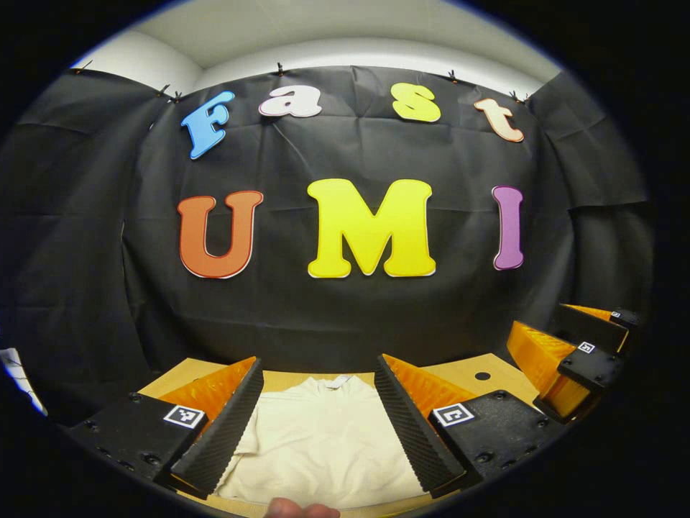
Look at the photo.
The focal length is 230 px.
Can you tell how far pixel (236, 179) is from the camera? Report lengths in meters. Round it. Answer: Around 0.63m
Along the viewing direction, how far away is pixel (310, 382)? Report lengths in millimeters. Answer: Around 544mm
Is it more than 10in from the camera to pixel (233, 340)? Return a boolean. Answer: True
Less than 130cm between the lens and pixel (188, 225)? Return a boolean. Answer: True
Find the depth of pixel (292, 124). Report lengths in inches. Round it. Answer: Around 24in
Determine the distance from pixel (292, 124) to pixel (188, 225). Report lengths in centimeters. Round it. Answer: Around 50cm
